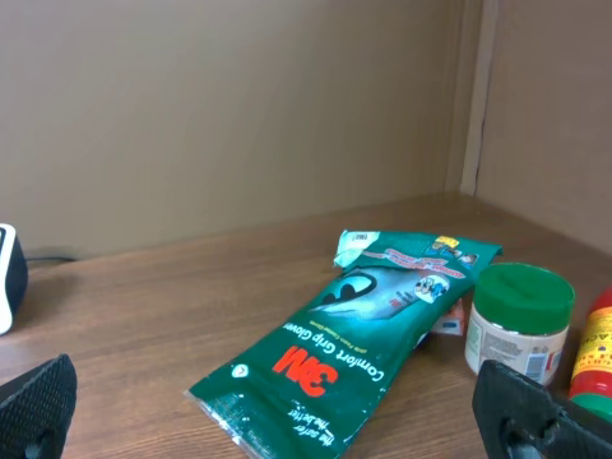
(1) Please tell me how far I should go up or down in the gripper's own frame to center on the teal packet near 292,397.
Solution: It's 7.1 in down.
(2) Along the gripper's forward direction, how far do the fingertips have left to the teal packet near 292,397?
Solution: 6.5 in from the fingertips.
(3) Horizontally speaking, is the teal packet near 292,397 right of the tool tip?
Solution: yes
